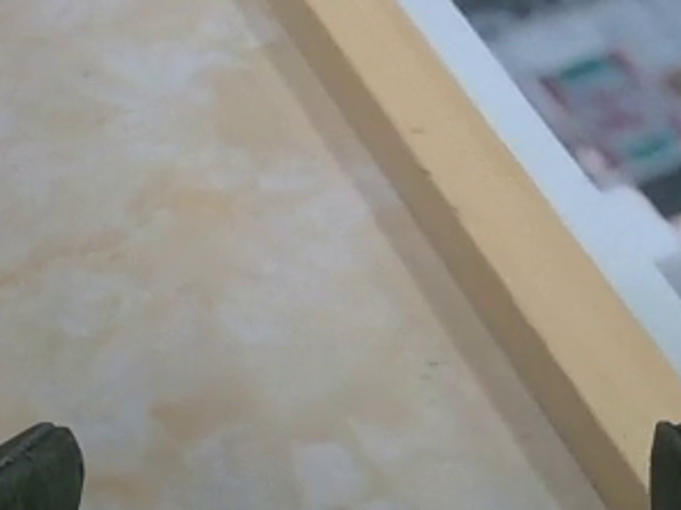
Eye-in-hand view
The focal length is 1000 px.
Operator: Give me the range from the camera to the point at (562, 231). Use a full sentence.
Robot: The z-distance from the camera to the point at (562, 231) is 8.7 inches.
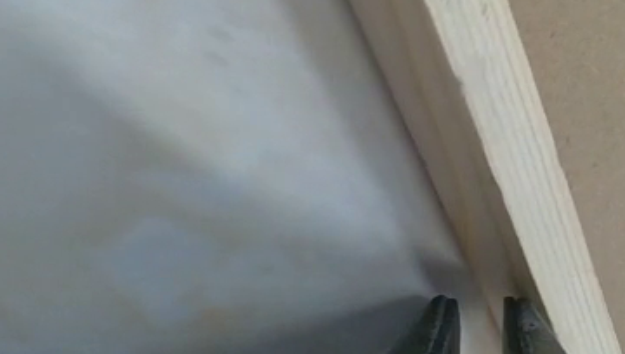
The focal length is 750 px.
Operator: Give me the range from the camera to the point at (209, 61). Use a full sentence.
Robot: The z-distance from the camera to the point at (209, 61) is 4.5 inches.
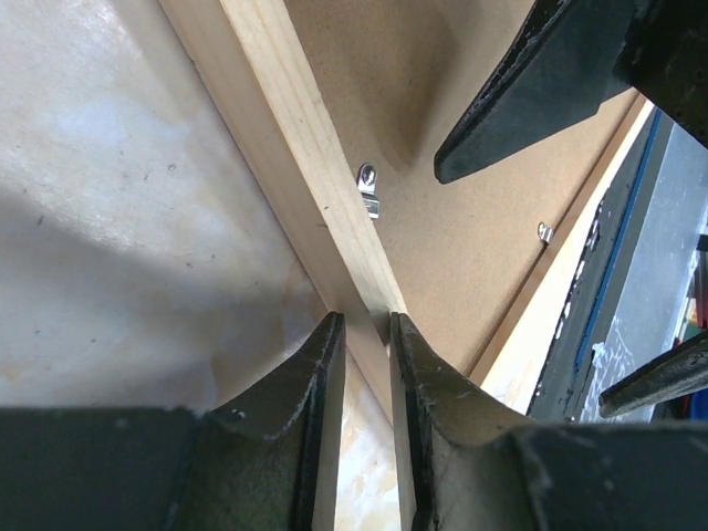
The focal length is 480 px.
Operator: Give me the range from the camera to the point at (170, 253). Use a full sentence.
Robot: The z-distance from the camera to the point at (170, 253) is 4.5 inches.
